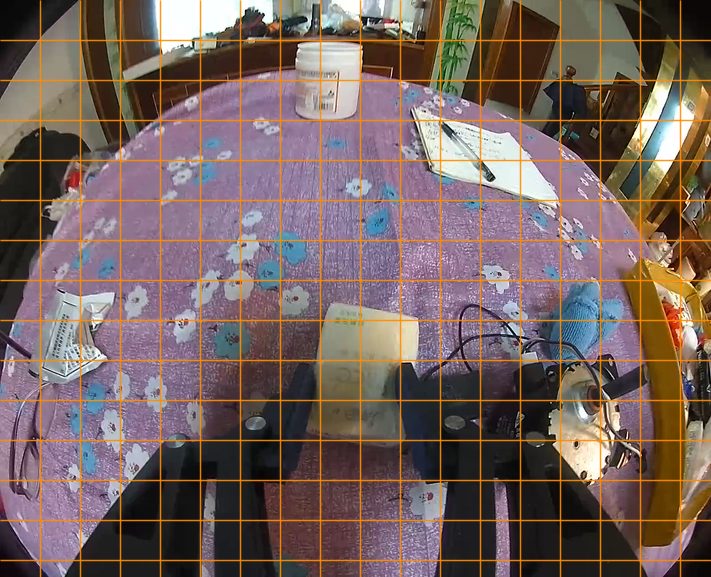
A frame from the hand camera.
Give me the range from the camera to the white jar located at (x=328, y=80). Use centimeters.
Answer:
24.9 cm
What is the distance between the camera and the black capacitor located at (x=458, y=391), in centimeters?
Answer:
11.9 cm
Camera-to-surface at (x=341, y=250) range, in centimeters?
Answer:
18.1 cm
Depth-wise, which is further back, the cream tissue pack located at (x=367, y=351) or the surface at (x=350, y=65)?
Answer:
the surface at (x=350, y=65)
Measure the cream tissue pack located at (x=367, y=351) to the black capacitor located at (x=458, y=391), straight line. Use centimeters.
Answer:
4.8 cm
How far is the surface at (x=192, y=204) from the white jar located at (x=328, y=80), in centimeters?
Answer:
21.7 cm
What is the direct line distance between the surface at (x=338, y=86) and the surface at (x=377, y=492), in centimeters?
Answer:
38.5 cm
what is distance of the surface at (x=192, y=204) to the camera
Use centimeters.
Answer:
20.0 cm
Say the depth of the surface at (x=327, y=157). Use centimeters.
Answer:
24.5 cm
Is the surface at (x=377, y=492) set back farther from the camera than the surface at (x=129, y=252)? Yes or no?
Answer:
no
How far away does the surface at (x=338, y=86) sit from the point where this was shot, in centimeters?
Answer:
25.9 cm
